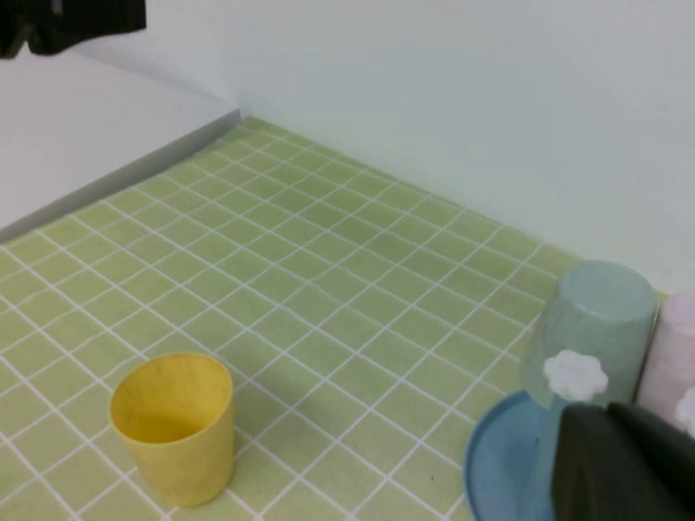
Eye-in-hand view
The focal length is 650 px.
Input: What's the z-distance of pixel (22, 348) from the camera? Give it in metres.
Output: Approximately 0.601m.
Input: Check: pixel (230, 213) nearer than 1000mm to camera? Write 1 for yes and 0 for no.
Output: 1
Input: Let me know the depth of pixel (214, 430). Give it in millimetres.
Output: It's about 415mm away.
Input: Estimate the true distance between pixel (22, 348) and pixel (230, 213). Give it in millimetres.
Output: Around 272mm.
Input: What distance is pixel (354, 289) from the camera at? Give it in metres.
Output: The depth is 0.648m.
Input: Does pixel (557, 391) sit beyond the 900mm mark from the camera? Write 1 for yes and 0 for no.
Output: 0
